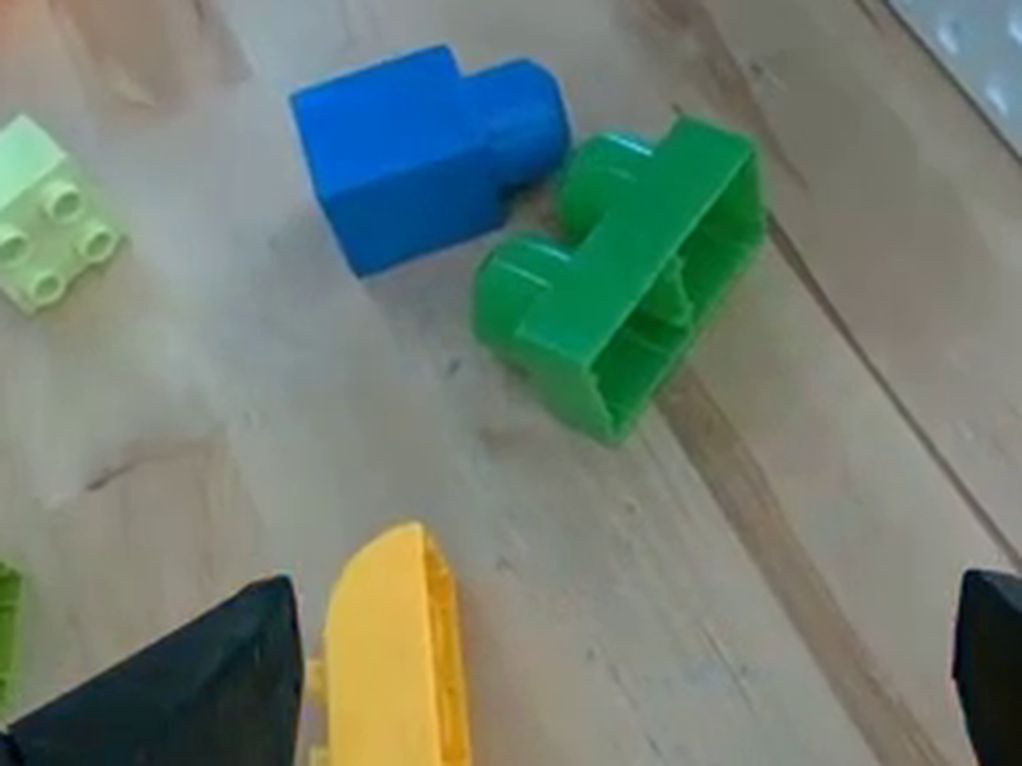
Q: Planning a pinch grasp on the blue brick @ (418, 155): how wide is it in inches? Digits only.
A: 2.3
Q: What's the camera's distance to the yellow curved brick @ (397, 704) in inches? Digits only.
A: 7.8
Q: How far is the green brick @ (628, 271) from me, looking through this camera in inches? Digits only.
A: 9.0
